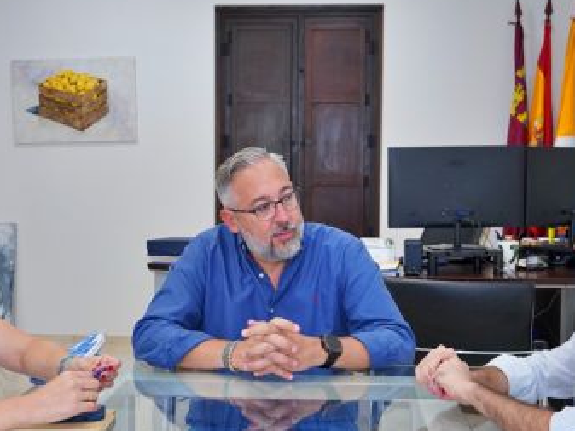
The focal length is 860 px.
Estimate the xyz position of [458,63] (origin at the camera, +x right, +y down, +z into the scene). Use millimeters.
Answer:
(1224, -1087, 6286)

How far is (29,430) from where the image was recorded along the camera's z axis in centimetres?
162

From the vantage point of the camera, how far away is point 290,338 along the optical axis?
205cm

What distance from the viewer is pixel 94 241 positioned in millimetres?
6512

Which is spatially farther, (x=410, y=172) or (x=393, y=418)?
(x=410, y=172)

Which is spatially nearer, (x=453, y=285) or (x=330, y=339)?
(x=330, y=339)

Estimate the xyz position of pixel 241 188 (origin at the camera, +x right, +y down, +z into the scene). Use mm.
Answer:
(-122, -72, 2285)

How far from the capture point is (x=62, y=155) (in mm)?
6486

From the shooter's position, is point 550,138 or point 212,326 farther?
point 550,138

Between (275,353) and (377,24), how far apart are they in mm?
4716

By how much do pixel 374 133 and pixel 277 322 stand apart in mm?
4523

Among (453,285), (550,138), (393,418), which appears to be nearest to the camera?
(393,418)

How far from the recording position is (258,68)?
6.44 meters

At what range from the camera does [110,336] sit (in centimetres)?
651

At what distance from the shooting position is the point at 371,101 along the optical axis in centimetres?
643

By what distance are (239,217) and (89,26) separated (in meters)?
4.55

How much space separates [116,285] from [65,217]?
0.65 metres

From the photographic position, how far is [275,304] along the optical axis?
2.31 metres

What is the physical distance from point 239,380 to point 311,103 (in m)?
4.57

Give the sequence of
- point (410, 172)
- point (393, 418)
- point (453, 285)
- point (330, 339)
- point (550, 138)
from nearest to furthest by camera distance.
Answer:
1. point (393, 418)
2. point (330, 339)
3. point (453, 285)
4. point (410, 172)
5. point (550, 138)

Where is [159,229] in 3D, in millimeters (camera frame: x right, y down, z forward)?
(-967, 104, 6487)

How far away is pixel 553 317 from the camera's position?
4232 mm

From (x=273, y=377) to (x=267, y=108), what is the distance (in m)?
4.57
